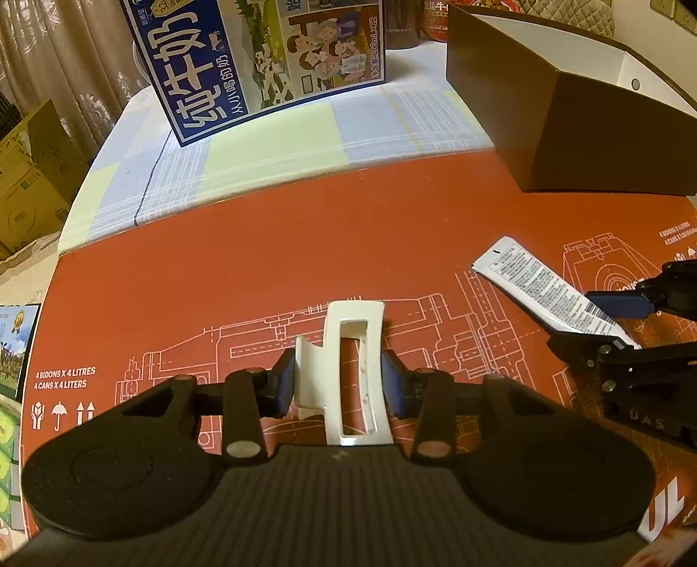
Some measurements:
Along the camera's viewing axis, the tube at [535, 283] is 191 millimetres out.
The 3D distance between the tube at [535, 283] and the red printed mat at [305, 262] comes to 162 millimetres.
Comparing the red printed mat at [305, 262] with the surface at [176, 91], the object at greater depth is the surface at [176, 91].
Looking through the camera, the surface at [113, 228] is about 279 millimetres away.
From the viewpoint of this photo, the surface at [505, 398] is 78 millimetres away.
